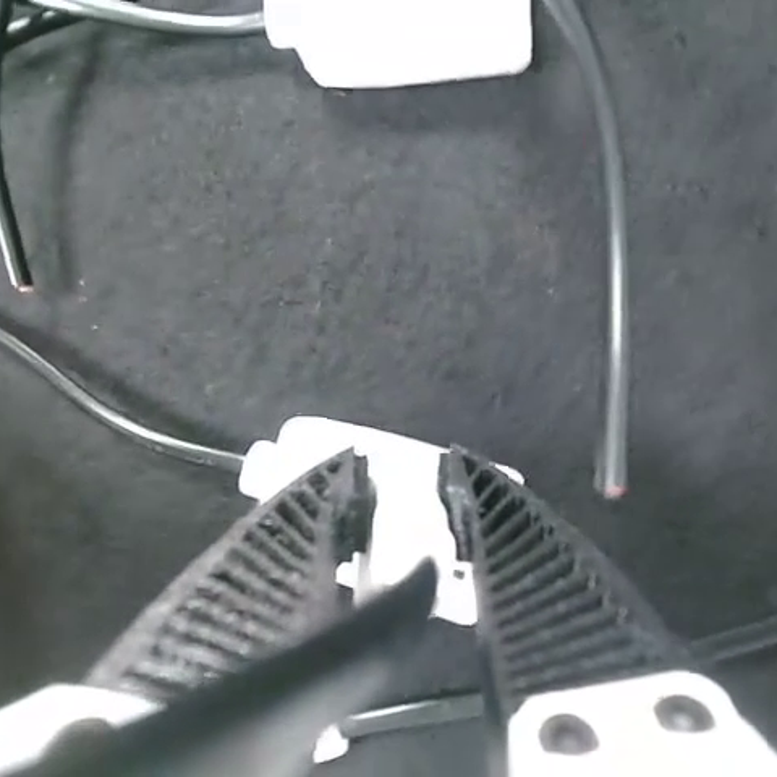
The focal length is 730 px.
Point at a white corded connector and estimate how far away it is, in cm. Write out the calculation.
Position in the image: (353, 44)
Endpoints: (272, 44), (531, 44)
Apparent size = 531 − 272 = 259 px
Physical size ≈ 5.5 cm
Depth = focal length × physical size / apparent size = 730 × 5.5 / 259 = 15.5 cm
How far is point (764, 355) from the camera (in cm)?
14.4
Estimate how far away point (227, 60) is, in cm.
16.8
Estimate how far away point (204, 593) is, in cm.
9.3
